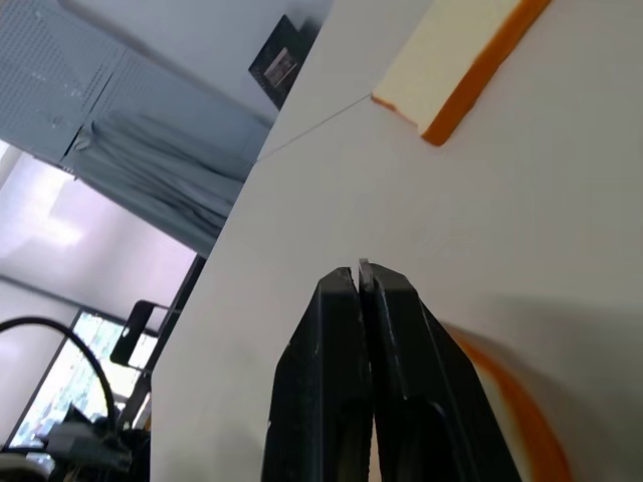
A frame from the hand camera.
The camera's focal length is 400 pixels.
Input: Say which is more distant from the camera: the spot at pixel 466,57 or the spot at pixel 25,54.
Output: spot at pixel 25,54
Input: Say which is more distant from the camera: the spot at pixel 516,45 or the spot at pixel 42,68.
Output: spot at pixel 42,68
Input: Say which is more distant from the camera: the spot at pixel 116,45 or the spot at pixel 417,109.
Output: spot at pixel 116,45
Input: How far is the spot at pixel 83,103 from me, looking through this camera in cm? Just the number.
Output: 114.1
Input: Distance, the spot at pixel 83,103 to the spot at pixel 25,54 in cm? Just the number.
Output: 18.8
